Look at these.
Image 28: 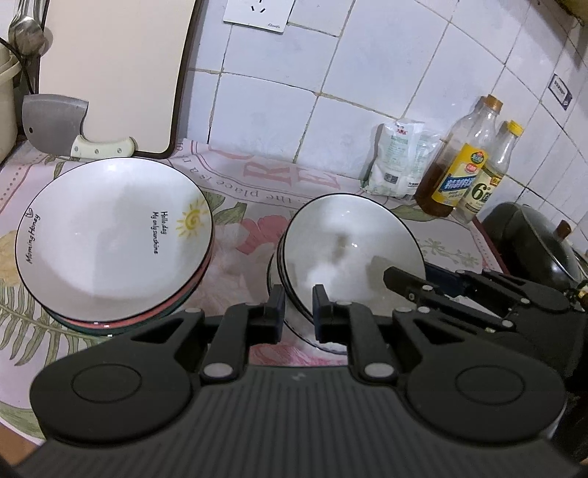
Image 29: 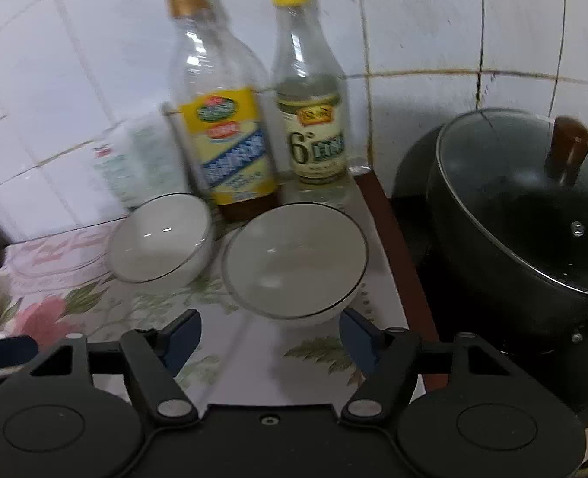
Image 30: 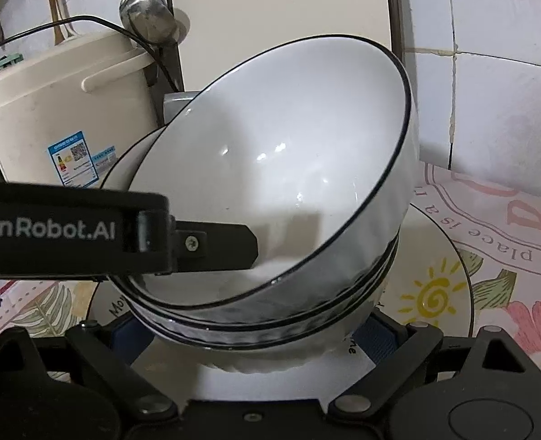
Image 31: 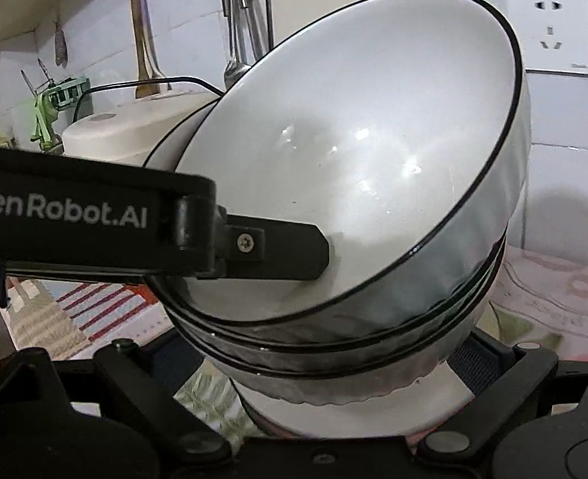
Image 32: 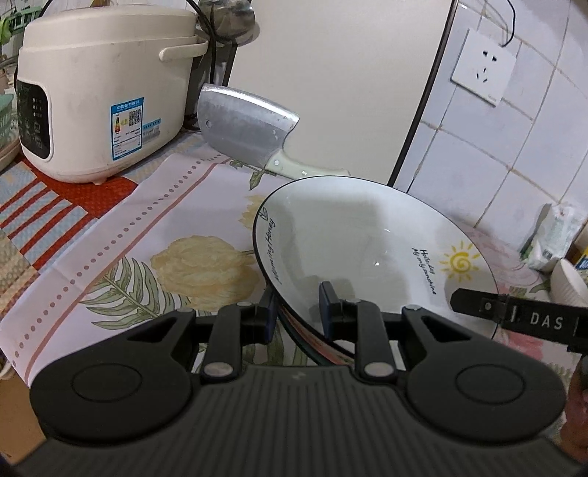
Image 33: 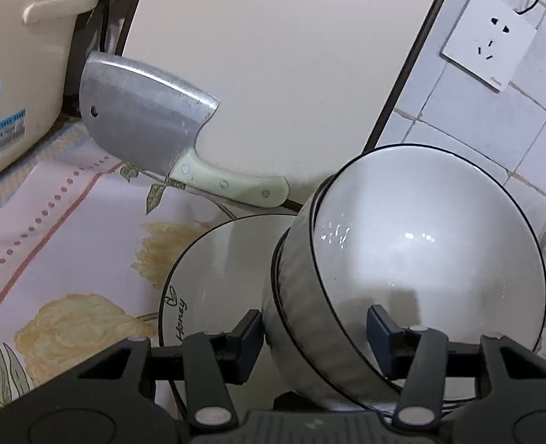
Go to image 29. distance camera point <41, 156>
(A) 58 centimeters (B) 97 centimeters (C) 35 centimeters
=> (C)
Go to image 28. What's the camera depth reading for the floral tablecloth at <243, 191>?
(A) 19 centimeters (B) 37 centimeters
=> (B)
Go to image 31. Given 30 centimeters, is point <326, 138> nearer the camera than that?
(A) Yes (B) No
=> (A)
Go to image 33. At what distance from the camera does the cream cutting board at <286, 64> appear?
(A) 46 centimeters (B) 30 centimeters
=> (B)
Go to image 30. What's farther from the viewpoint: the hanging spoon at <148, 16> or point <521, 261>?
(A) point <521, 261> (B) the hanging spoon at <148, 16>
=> (B)
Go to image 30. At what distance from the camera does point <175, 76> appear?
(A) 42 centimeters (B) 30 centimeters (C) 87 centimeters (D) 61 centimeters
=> (A)
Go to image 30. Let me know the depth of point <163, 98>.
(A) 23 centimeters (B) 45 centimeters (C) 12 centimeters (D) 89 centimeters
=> (B)
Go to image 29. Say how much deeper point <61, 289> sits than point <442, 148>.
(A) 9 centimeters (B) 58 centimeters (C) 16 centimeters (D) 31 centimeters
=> (A)
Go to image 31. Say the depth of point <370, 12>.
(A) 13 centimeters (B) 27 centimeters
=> (A)
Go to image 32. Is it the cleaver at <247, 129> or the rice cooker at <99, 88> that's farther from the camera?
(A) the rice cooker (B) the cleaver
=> (B)
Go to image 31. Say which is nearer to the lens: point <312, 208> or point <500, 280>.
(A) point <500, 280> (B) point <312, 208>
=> (B)
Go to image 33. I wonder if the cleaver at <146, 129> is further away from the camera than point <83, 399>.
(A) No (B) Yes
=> (B)
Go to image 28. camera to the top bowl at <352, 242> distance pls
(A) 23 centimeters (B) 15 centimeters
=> (A)
